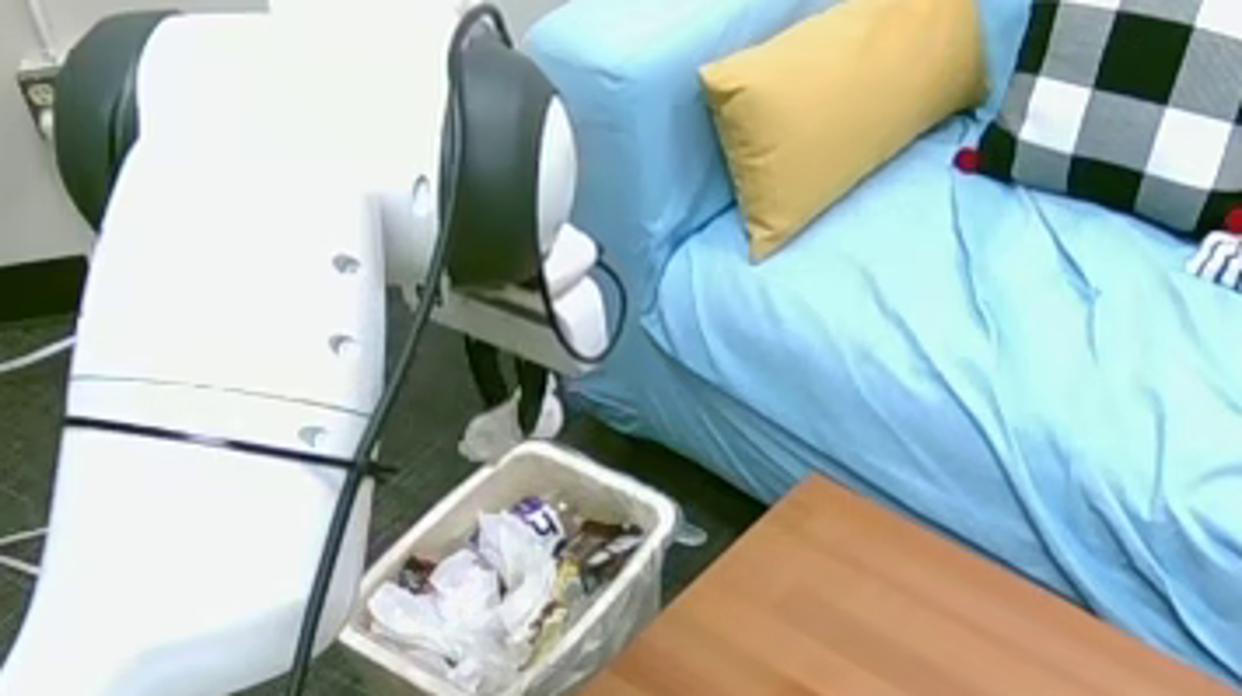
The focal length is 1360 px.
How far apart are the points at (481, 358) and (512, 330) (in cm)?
7.2
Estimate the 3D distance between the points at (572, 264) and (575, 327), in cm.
4.9
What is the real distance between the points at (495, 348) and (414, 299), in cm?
8.2
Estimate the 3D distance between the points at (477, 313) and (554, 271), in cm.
11.4
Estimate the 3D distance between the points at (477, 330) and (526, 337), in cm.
5.8
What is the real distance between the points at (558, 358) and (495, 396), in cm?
11.8
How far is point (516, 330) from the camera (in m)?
1.12
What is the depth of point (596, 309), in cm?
109.5
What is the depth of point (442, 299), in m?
1.16
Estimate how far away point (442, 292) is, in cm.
115.4
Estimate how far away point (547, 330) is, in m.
1.10
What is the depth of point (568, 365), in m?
1.11
